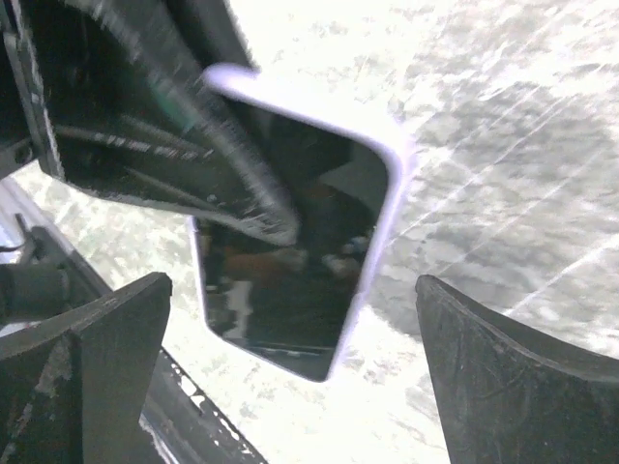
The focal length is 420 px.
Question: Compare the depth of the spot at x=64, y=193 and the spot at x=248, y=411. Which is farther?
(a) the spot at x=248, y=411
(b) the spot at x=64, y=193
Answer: (b) the spot at x=64, y=193

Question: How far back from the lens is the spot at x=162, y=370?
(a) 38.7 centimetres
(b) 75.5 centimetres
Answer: (a) 38.7 centimetres

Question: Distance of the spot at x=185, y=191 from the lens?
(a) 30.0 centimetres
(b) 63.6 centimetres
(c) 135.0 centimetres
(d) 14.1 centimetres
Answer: (d) 14.1 centimetres

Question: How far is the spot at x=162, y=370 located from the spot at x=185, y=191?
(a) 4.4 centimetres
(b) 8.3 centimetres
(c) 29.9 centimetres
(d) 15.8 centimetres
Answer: (c) 29.9 centimetres

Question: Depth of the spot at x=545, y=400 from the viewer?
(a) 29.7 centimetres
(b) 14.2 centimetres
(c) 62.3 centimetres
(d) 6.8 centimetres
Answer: (d) 6.8 centimetres

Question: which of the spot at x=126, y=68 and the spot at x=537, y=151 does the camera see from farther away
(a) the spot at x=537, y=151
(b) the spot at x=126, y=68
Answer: (a) the spot at x=537, y=151

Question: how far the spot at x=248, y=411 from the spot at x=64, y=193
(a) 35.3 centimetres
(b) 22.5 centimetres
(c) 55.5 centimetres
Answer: (a) 35.3 centimetres

